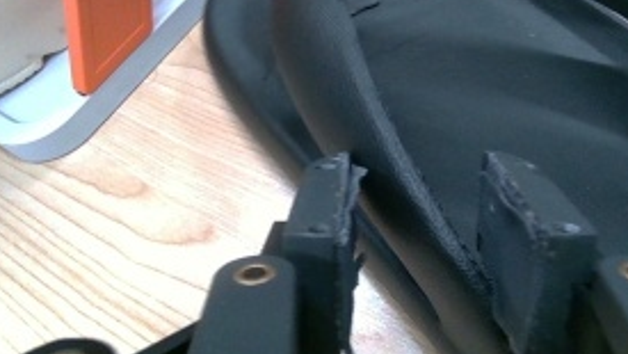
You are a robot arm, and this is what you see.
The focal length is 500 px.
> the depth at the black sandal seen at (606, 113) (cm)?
15.4 centimeters
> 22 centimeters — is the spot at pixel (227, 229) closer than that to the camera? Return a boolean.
true
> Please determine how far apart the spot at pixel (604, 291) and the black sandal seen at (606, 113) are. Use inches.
4.5 inches
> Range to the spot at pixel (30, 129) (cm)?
19.8 centimeters
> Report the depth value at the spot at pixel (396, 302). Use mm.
143 millimeters
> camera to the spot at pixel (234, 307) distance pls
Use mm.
65 millimeters
